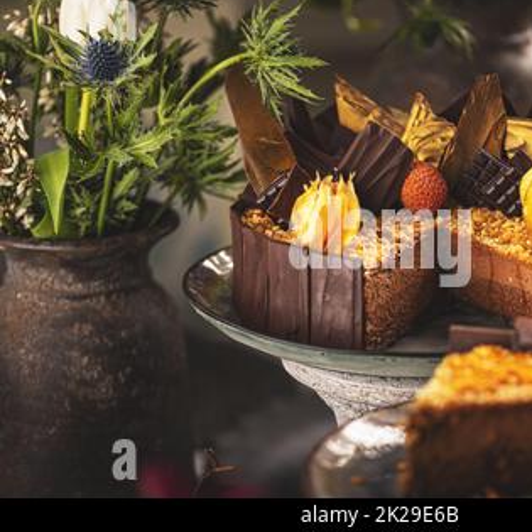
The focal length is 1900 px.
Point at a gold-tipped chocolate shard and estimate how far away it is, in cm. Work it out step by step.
Pixel: (257, 132)
Endpoints: (233, 68), (274, 179)
Size in pixels = √((274 − 233)² + (179 − 68)²) = 118 px
True size ≈ 6.8 cm
Distance from the camera = focal length × true size / size in pixels = 1900 × 6.8 / 118 = 109.5 cm
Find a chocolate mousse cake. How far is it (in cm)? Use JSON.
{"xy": [419, 176], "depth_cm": 106.5}
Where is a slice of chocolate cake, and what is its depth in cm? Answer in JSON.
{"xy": [512, 426], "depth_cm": 85.2}
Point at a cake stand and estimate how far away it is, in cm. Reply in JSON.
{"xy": [370, 367], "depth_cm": 98.0}
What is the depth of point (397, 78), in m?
1.322
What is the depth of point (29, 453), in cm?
113.0
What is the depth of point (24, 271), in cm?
112.2
